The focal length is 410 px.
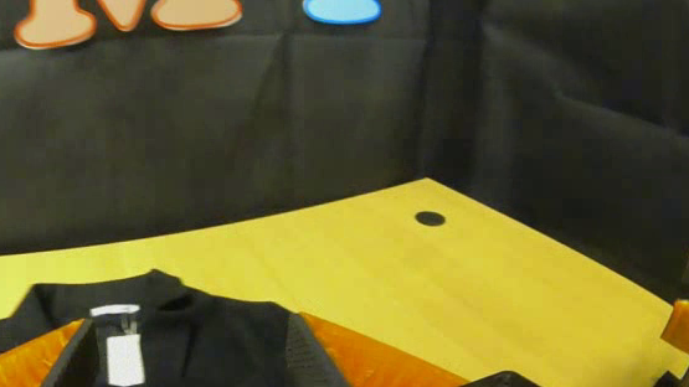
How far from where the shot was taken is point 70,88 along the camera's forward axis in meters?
0.402

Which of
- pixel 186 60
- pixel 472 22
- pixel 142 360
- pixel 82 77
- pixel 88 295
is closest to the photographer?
pixel 142 360

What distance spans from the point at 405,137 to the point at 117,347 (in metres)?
0.630

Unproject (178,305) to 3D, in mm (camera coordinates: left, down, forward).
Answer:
(155, 131, 353)

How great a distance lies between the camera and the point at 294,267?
50.4 centimetres

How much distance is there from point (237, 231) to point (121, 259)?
18.4 cm

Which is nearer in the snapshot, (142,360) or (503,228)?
(142,360)

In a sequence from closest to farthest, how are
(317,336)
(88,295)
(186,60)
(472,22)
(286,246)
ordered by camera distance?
(317,336)
(88,295)
(186,60)
(286,246)
(472,22)

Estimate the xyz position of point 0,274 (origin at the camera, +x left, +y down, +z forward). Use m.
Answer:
(0.429, 0.143, 0.360)

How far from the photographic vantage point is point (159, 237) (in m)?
0.540

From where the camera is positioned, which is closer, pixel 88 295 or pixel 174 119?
pixel 88 295

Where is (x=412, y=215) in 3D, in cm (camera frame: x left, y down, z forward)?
(-11.9, 4.3, 67.0)

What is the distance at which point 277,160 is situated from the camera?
63.0 centimetres

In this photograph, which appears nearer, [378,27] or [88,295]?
[88,295]

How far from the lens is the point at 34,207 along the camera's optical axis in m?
0.432

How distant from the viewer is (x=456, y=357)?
354mm

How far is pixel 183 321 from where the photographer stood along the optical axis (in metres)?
0.332

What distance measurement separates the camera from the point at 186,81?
1.620ft

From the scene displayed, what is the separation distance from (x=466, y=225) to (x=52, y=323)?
0.591 m

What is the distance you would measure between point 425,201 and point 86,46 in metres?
0.623

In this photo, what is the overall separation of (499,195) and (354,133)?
0.996 ft

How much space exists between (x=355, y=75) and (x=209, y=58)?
24.6 centimetres

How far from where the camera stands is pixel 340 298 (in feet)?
1.467
